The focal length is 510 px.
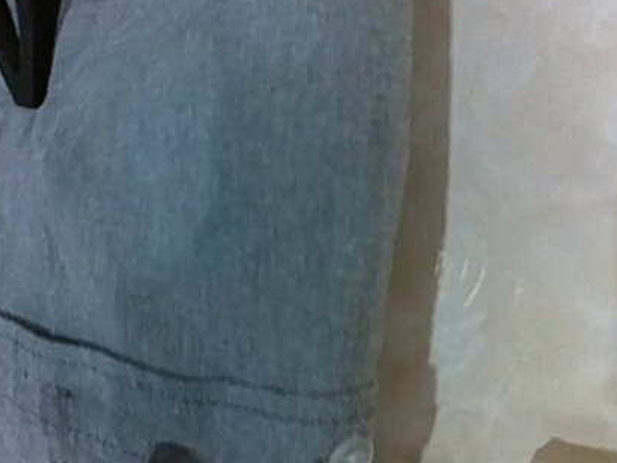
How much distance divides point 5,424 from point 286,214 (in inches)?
6.30

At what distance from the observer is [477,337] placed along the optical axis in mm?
113

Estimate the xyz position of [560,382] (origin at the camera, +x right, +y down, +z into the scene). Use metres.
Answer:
(0.057, 0.034, 0.104)

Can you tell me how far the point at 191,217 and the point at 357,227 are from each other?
0.048 m

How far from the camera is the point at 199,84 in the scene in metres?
0.131

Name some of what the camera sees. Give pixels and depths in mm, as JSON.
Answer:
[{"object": "white button", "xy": [348, 462], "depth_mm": 108}]

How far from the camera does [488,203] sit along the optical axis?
11.4 centimetres

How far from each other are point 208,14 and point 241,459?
117 mm

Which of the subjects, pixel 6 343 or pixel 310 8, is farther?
pixel 6 343

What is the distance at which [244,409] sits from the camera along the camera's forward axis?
0.119 metres

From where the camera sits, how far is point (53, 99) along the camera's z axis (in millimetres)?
163

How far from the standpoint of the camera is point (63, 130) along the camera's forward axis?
161 mm

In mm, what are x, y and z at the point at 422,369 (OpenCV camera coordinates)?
(27, 33, 118)

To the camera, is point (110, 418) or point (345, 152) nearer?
point (345, 152)

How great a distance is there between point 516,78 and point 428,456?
9.4cm

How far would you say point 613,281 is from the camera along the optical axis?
10.0cm

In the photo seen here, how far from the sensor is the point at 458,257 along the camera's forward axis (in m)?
0.116

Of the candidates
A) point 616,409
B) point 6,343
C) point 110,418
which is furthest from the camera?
point 6,343
